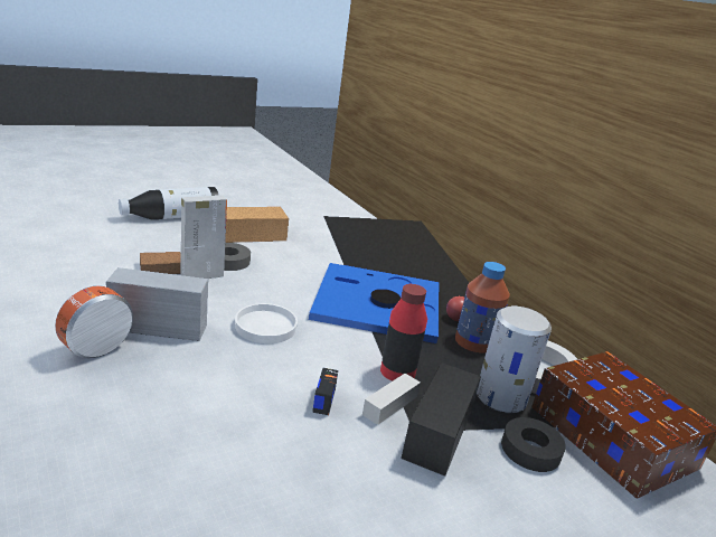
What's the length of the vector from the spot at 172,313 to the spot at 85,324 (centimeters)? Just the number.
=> 11.1
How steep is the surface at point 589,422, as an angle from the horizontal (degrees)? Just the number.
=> 90
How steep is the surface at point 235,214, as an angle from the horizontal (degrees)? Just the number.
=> 2
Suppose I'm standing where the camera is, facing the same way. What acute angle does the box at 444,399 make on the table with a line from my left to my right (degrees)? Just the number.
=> 67
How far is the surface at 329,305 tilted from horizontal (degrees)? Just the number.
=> 0
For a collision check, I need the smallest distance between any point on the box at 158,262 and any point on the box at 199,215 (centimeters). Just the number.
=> 0.8
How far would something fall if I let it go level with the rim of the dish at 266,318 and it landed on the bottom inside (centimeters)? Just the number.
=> 1.0
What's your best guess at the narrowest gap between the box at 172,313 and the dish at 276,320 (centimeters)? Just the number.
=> 3.8
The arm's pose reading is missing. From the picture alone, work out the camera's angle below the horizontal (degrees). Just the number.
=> 26
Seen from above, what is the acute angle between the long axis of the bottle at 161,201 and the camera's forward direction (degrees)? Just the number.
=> 54
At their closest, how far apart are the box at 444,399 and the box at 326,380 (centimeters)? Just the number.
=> 9.8
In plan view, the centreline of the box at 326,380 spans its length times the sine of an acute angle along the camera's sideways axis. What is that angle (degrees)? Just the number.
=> 3
